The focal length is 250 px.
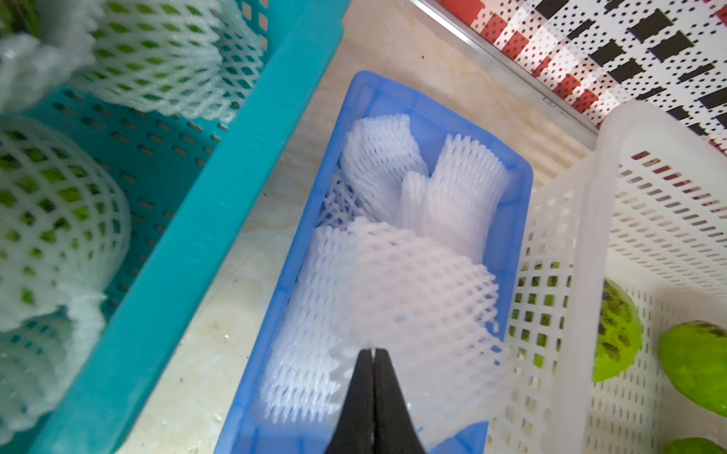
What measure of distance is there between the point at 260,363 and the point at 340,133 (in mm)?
113

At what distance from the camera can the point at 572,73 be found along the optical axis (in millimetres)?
292

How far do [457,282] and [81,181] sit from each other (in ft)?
0.567

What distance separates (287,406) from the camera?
0.123 m

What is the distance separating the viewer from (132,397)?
64mm

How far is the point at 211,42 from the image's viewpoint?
0.121 meters

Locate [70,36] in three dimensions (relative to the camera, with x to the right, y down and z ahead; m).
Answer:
(-0.094, -0.055, 0.080)

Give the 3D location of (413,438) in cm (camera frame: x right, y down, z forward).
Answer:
(1.1, 4.8, 6.1)

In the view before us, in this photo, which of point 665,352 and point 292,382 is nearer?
point 292,382

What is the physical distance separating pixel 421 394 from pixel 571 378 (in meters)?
0.062

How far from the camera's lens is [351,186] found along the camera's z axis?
167 mm

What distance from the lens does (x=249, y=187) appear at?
7.8 centimetres

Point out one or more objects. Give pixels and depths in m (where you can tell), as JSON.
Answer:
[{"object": "blue bin", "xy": [310, 220], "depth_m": 0.128}, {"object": "foam net", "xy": [412, 291]}]

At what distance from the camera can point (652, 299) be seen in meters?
0.271

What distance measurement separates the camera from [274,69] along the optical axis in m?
0.084

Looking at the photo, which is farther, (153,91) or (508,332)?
(508,332)

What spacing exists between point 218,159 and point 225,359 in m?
0.135

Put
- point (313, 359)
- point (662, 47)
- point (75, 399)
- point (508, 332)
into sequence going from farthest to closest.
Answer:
point (662, 47) → point (508, 332) → point (313, 359) → point (75, 399)
